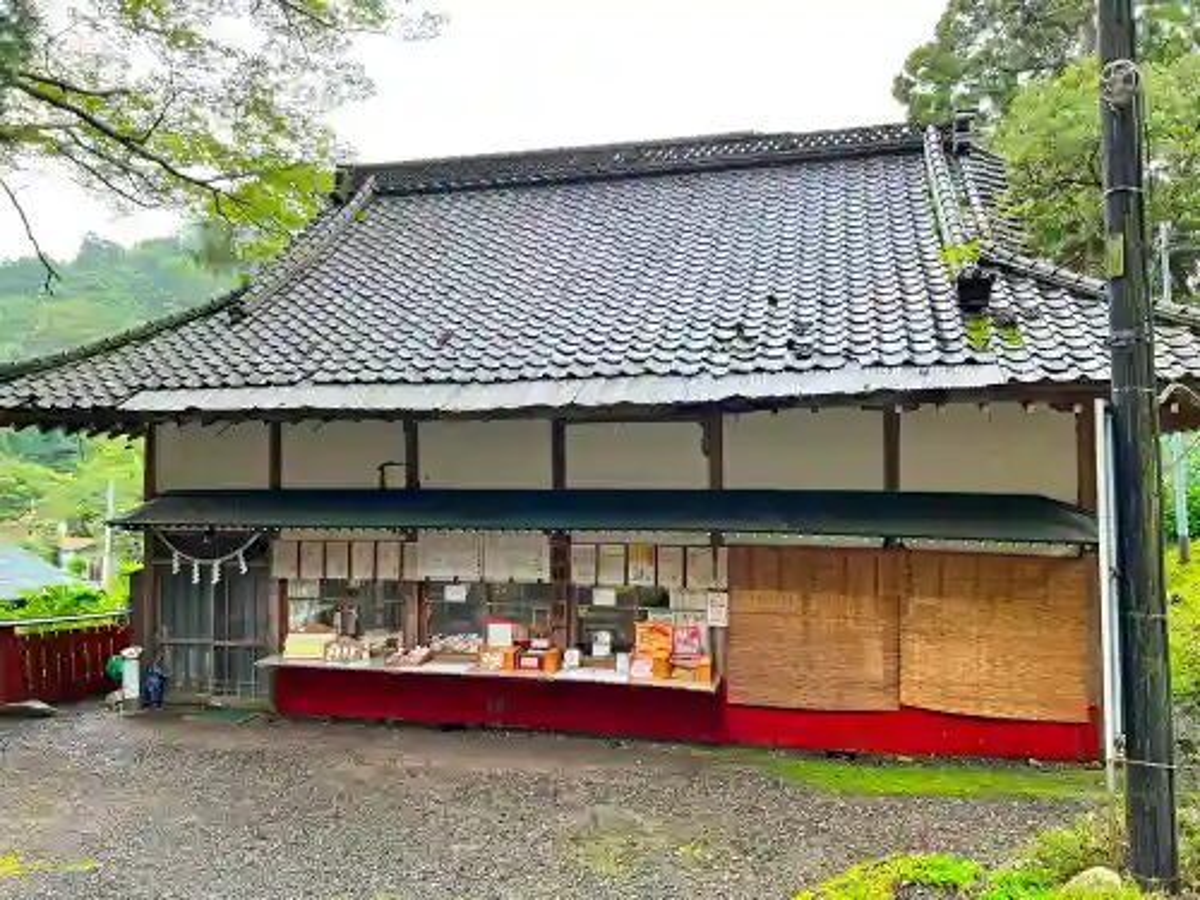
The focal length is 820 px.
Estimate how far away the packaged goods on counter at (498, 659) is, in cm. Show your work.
Edge pixels: (479, 658), (516, 659)
Actual size ~ 38.1 cm
Size in the image = sqrt((516 - 479)**2 + (659 - 658)**2) = 37 px
Depth = focal length * actual size / size in the image = 820 * 38.1 / 37 = 844.4 cm
